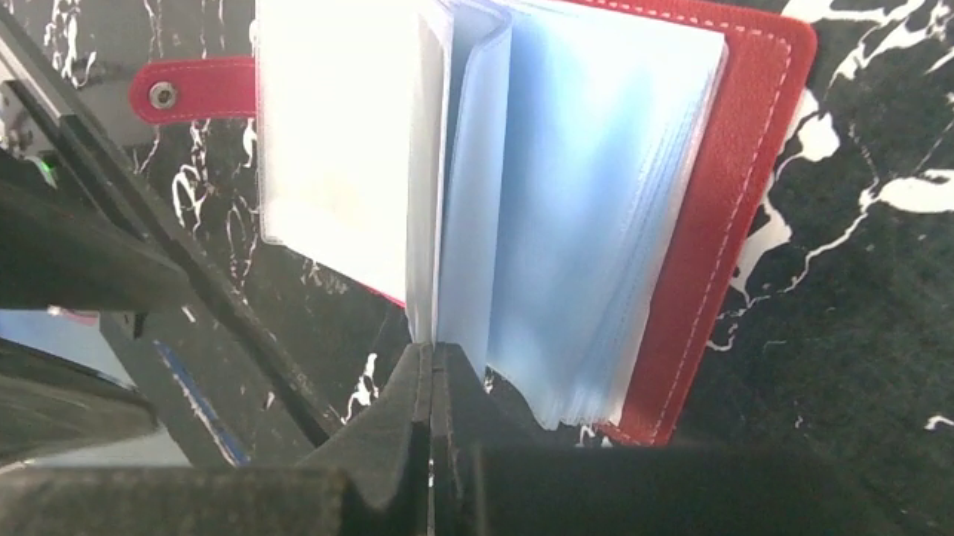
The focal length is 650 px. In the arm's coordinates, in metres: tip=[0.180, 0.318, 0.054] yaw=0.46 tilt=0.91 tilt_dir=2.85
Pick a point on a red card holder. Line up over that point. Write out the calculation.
Red card holder: pixel (772, 43)
Where the gripper would land: (517, 319)
Gap right in the image ≈ 0.053 m
Gap up in the image ≈ 0.069 m
Image right, in the arm's axes = (cos(yaw), sin(yaw)) = (cos(0.46), sin(0.46)) = (0.896, 0.444)
Image up, in the arm's axes = (-sin(yaw), cos(yaw)) = (-0.444, 0.896)
Move = gap right × image right + gap up × image up = 0.053 × (0.896, 0.444) + 0.069 × (-0.444, 0.896) = (0.017, 0.085) m
Goal = tip + move = (0.180, 0.318) + (0.017, 0.085) = (0.197, 0.403) m
Length of the move = √(0.017² + 0.085²) = 0.087 m
Lined up to begin with (within 0.02 m)? 0.087 ≥ 0.02, so no
